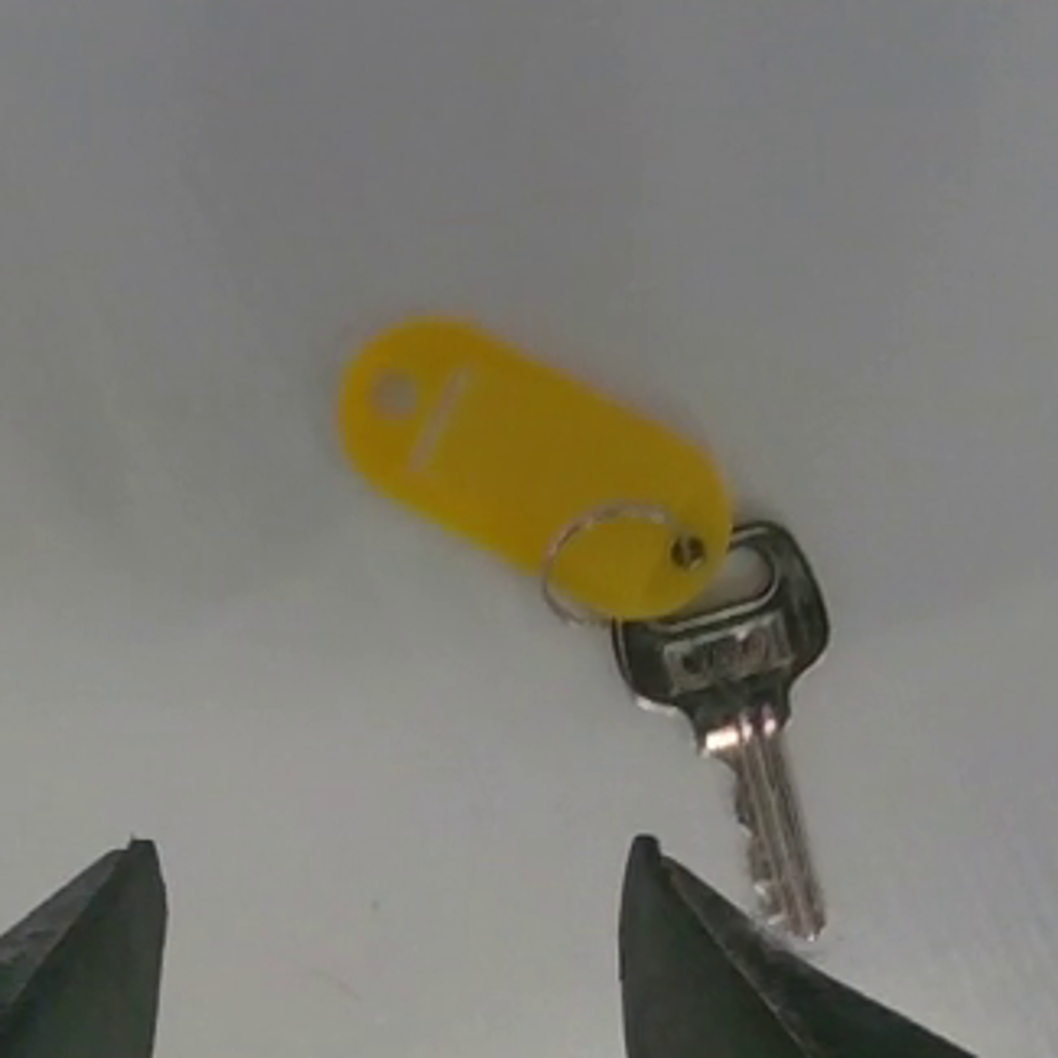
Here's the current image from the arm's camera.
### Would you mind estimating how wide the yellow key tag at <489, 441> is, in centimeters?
2.2 centimeters

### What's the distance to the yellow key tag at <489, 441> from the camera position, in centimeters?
16.8 centimeters

